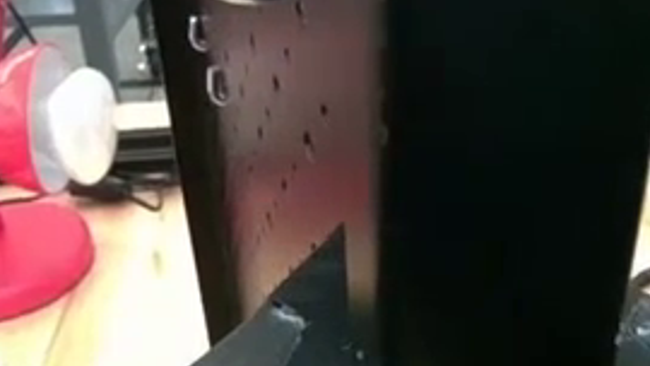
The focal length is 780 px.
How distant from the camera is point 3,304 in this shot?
0.59m

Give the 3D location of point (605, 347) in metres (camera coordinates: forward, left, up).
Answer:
(0.064, -0.023, -0.013)

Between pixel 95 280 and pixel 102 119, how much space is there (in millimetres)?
132

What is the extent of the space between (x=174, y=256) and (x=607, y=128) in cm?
61.1

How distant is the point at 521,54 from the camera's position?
0.05m

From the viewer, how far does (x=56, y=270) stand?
1.996ft

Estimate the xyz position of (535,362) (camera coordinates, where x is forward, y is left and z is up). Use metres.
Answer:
(0.063, -0.017, -0.014)

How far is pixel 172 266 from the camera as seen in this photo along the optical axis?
2.082 ft

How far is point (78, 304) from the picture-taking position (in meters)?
0.61

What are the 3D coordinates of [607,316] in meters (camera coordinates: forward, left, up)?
(0.062, -0.023, -0.011)

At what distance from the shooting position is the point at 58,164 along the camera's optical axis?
56.0 cm

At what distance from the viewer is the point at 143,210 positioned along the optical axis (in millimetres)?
702

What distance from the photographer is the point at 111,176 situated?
72.0 cm

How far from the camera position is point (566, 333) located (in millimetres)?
62
